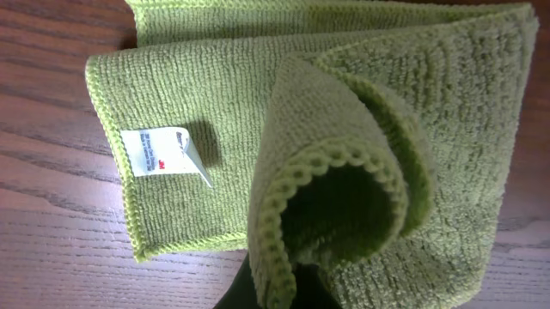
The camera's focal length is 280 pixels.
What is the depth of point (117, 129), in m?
0.110
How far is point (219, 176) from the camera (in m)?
0.123
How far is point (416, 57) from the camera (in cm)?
9.8
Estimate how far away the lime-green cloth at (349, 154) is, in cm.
11.6
